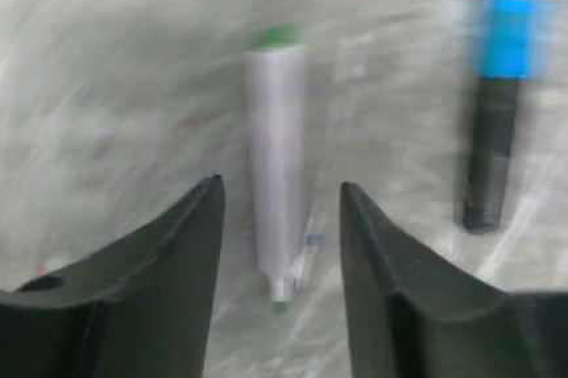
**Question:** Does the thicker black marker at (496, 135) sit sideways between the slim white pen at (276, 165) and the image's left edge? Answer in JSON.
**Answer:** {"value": "no"}

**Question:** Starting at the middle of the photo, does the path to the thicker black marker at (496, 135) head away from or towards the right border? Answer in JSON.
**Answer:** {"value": "towards"}

